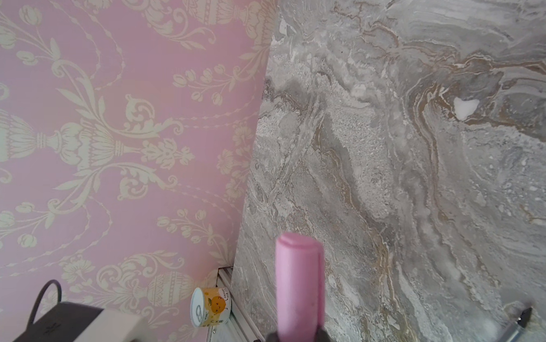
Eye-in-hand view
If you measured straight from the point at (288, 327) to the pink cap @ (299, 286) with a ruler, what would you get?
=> 0.013 metres
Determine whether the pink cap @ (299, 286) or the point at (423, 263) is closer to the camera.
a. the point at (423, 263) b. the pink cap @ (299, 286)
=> b
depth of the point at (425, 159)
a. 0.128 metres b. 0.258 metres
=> b
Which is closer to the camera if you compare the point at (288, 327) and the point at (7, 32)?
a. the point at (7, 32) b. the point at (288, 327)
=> b
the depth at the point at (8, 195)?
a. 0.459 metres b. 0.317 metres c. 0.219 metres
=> a
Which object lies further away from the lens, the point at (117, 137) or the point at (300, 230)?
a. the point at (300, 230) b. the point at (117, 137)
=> b
